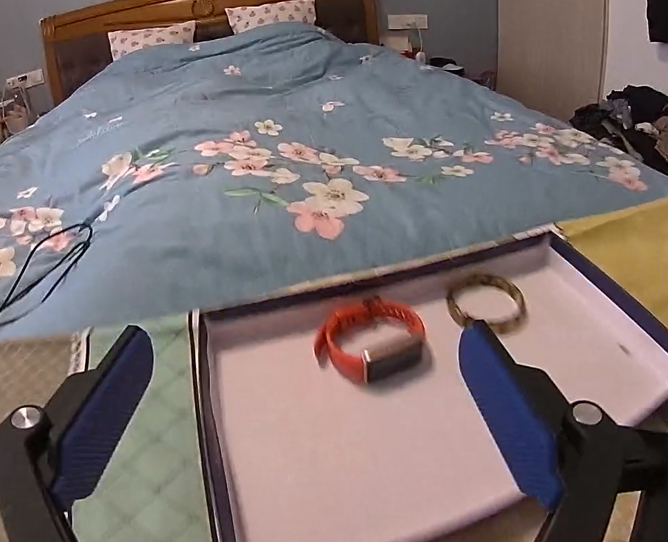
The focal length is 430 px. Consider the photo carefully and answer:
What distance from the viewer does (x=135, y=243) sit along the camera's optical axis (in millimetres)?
488

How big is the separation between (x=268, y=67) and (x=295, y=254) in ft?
4.243

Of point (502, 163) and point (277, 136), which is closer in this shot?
point (502, 163)

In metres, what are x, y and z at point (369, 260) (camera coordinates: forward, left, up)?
(0.501, -0.041, 0.012)

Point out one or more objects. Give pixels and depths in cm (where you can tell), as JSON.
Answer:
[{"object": "shallow white-lined box", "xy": [612, 320], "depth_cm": 28.2}, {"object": "green quilted cloth", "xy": [142, 458], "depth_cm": 21.6}, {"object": "mottled green-brown bangle", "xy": [486, 304]}, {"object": "bed", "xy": [232, 154], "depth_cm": 70.2}, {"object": "orange wristband watch", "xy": [370, 344]}]

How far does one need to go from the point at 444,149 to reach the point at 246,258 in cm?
53.0

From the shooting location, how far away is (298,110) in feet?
3.397

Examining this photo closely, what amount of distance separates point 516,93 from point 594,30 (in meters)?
0.780

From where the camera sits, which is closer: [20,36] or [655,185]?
[655,185]

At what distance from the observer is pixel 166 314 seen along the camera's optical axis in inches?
16.83

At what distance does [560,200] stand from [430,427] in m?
0.524

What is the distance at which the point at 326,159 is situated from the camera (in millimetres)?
780

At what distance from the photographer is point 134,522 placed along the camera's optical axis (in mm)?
182

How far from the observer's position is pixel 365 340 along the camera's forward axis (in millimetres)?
294

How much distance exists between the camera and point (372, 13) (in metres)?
1.954

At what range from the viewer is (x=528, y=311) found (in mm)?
308

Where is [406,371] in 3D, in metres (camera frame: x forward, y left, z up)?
(0.270, -0.047, -0.066)
